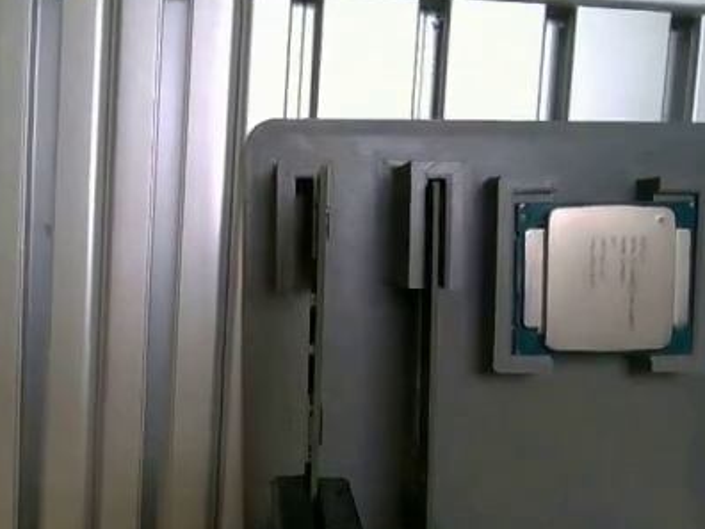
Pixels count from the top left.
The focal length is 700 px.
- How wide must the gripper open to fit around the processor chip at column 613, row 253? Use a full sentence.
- From the image, the width of the processor chip at column 613, row 253 is estimated at 3.9 cm.
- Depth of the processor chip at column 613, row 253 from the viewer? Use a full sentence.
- The processor chip at column 613, row 253 appears at a camera distance of 20.2 cm.
